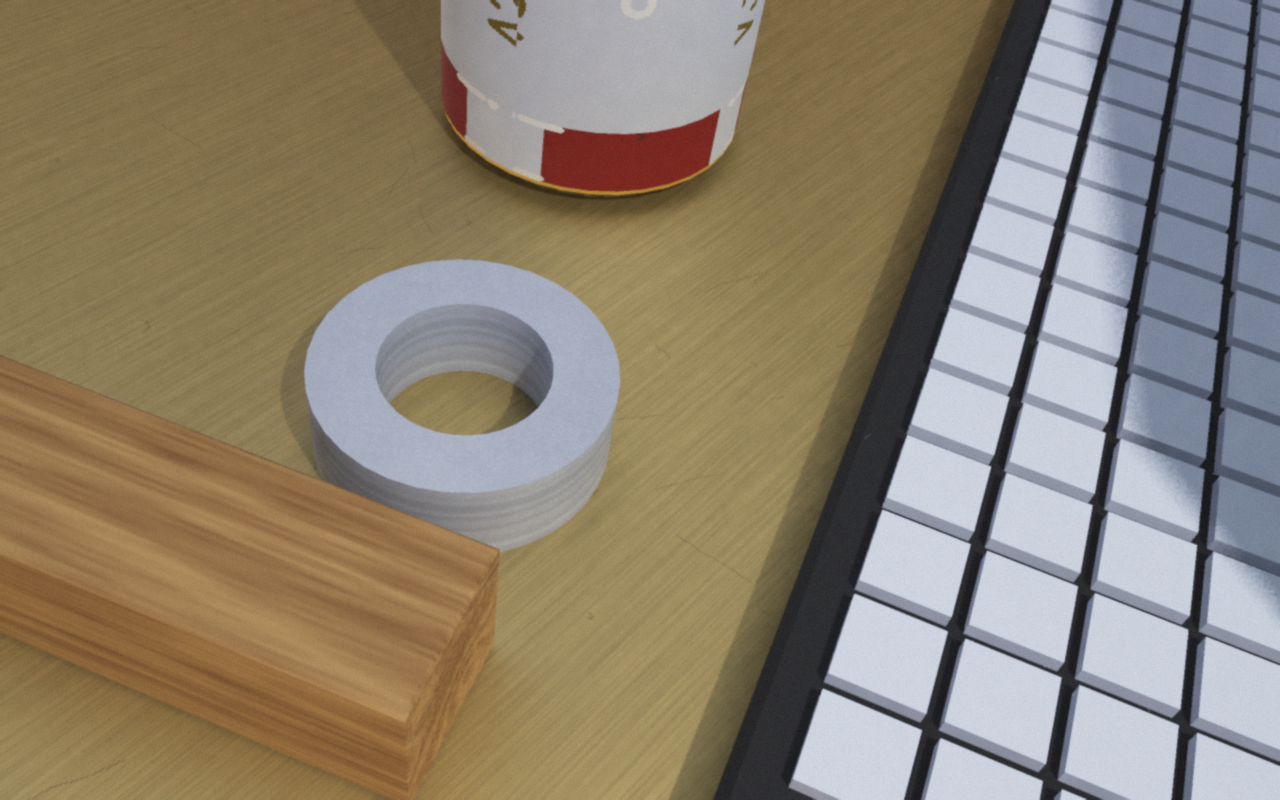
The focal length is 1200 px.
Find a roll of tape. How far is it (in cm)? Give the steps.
Location: (464, 334)
Opposite edges: (315, 331), (608, 448)
Apparent size = √((608 − 315)² + (448 − 331)²) = 315 px
Physical size ≈ 5.7 cm
Depth = focal length × physical size / apparent size = 1200 × 5.7 / 315 = 21.7 cm
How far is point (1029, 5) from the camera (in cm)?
33.8
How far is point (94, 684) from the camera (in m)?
0.190
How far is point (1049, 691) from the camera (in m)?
0.191
